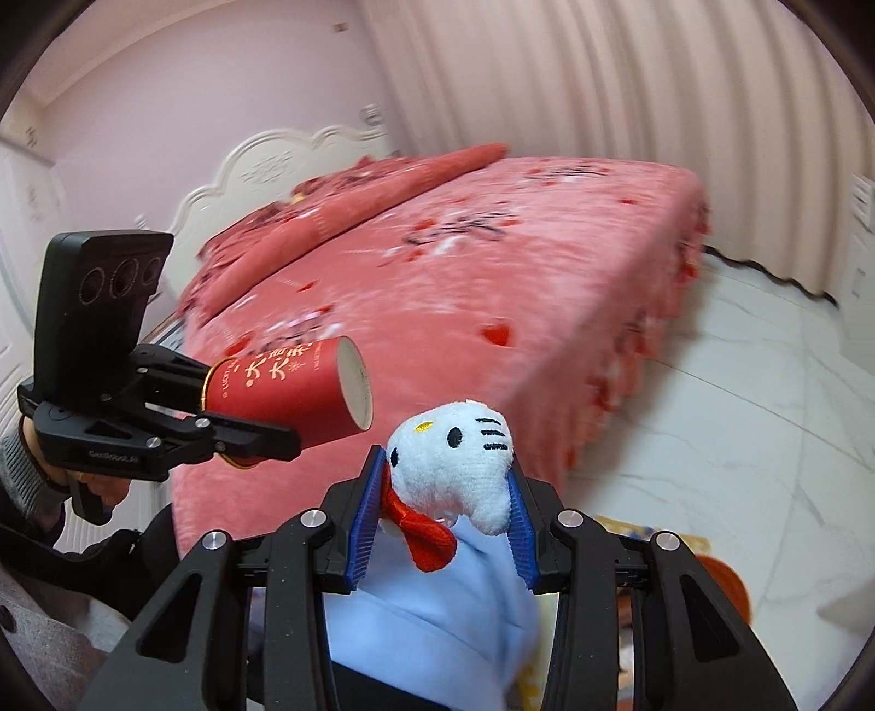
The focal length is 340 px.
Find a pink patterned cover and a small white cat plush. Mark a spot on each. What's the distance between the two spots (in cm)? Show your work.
Pink patterned cover: pixel (492, 262), depth ≈ 55.5 cm
Small white cat plush: pixel (459, 465), depth ≈ 10.3 cm
Difference across the image ≈ 23.3 cm
Depth difference = 55.5 − 10.3 = 45.2 cm
Straight-line distance = √(difference across the image² + depth difference²) = √(23.3² + 45.2²) = 50.9 cm
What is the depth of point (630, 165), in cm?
93.6
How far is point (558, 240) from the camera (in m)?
0.559
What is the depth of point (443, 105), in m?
1.781
